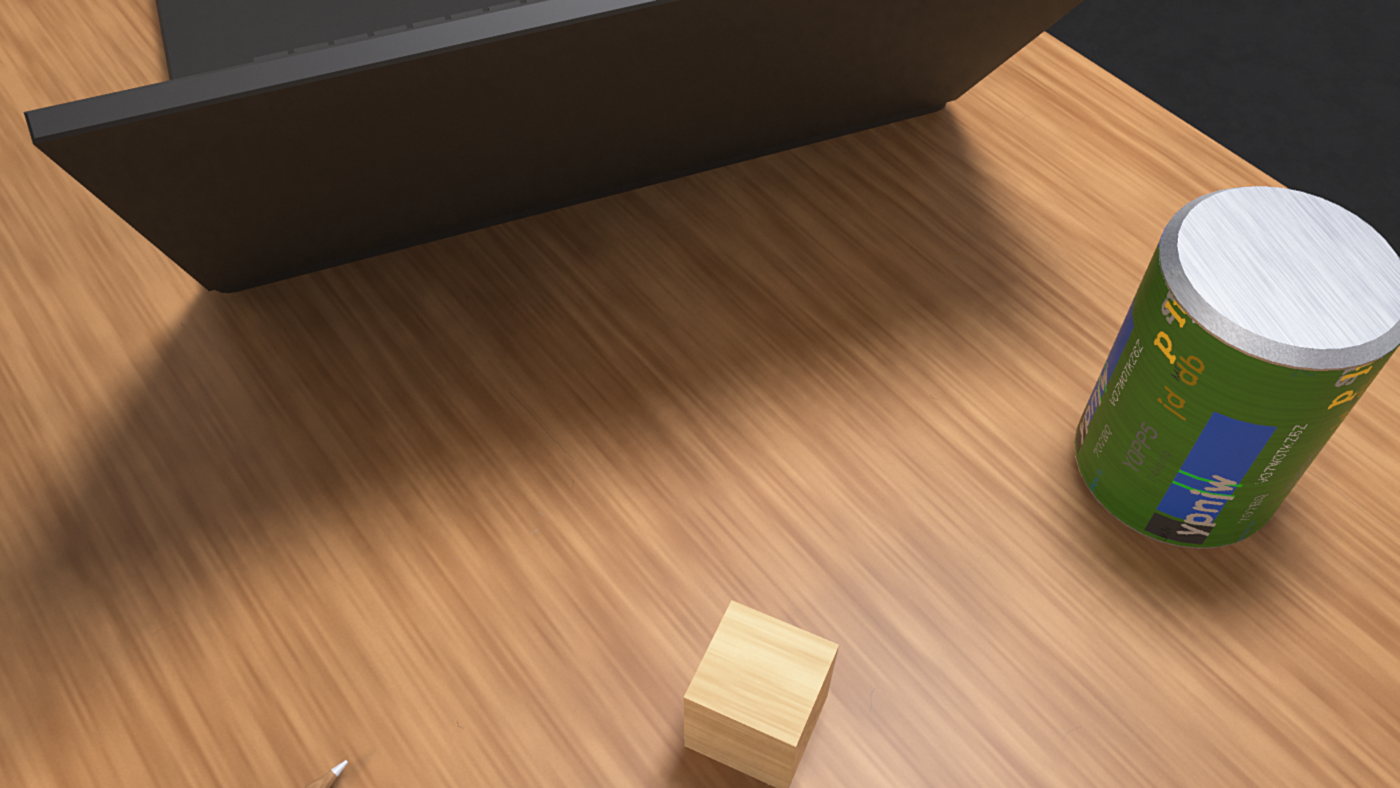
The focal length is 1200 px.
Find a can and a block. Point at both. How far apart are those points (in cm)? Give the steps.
Can: at (1237, 363), depth ~ 34.6 cm
Block: at (758, 694), depth ~ 34.9 cm
Gap across the image ~ 16.9 cm
Depth gap = 34.9 - 34.6 = 0.3 cm
Straight-line distance = sqrt(gap across the image**2 + depth gap**2) = sqrt(16.9**2 + 0.3**2) = 16.9 cm
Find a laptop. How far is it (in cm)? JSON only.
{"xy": [486, 111], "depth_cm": 36.1}
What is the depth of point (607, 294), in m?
0.49
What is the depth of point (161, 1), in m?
0.59
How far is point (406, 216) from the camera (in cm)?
46.1
